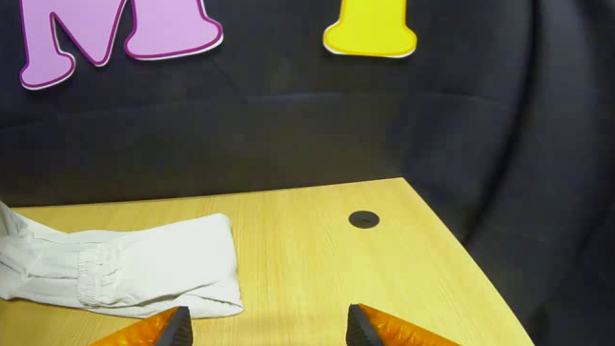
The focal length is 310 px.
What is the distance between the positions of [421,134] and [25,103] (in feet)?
2.529

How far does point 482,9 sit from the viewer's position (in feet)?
1.411

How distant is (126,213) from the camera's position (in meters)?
0.553

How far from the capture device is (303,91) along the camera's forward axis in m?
0.492

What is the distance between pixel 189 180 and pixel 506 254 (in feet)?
2.386

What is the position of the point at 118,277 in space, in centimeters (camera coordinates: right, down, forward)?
(-24.8, 16.1, 33.0)

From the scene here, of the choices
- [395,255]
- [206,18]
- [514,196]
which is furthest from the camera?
[514,196]

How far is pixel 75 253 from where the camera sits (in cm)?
41.2

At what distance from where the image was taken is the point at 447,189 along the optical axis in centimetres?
64.8

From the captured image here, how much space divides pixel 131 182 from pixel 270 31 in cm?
42.1

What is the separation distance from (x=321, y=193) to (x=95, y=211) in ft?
1.628

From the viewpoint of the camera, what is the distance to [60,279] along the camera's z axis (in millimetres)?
345

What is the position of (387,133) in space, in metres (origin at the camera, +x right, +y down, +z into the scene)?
(0.158, -0.086, 0.579)

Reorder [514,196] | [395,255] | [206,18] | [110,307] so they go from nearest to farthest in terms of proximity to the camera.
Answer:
[110,307] → [206,18] → [395,255] → [514,196]

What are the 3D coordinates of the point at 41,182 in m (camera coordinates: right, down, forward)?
(-0.577, 0.020, 0.483)

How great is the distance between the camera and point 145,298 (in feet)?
1.059

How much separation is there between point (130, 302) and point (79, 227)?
0.986 ft

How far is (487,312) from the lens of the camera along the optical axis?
328 mm

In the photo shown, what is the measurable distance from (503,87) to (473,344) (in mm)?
525

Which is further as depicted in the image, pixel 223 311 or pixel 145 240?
pixel 145 240

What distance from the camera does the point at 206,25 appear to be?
0.385 meters
